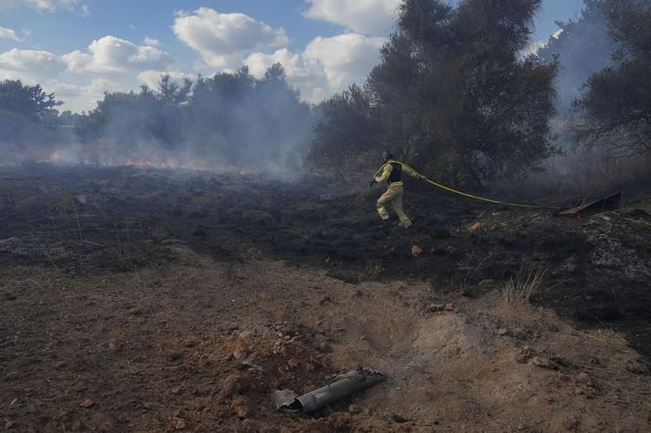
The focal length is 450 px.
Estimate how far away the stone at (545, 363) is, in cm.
385.8
